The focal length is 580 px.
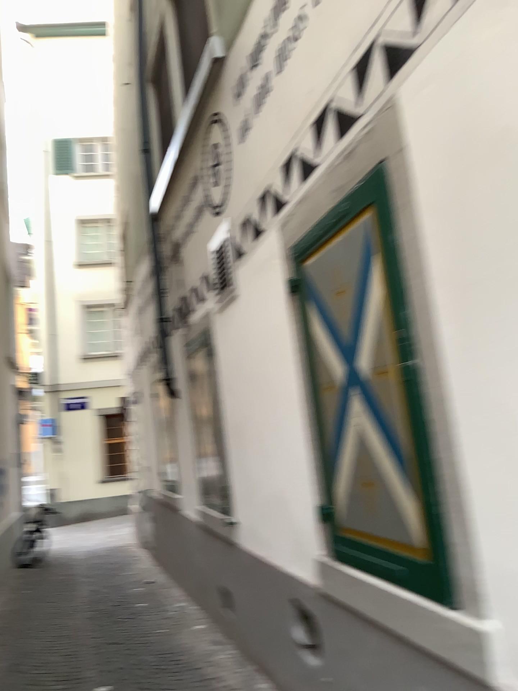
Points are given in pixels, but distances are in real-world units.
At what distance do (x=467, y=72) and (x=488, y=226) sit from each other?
0.43 metres

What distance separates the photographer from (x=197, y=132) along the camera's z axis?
15.1 feet

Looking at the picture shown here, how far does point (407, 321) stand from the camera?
1989mm

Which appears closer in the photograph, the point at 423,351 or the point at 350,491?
the point at 423,351

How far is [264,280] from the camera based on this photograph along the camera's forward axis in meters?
3.33

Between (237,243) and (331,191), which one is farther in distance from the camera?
(237,243)

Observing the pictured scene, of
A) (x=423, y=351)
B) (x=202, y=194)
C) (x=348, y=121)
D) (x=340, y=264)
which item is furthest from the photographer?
(x=202, y=194)

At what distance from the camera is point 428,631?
6.39 ft

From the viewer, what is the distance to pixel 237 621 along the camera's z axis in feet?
14.5

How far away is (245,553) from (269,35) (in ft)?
11.0

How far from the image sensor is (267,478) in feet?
11.9

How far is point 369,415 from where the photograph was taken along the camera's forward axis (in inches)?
89.8

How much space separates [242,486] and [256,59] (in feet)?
9.11

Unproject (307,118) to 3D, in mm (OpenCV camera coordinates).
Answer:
(217, -1025, 2629)

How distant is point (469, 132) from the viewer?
1595 mm

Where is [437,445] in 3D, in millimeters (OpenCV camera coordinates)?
(573, 329, 1864)

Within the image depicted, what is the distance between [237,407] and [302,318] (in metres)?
1.46

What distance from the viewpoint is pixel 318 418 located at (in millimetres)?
2838

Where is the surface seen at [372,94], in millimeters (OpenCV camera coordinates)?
(402, -891, 2062)

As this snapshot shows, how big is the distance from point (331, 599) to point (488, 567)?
4.06ft

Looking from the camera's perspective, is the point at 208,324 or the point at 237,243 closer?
the point at 237,243

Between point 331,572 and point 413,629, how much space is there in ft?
2.21

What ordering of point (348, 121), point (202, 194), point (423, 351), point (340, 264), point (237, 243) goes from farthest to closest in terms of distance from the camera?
1. point (202, 194)
2. point (237, 243)
3. point (340, 264)
4. point (348, 121)
5. point (423, 351)
